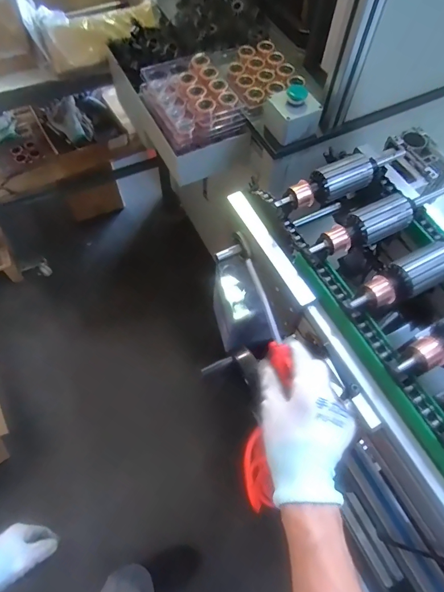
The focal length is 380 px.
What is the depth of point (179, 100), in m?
0.75
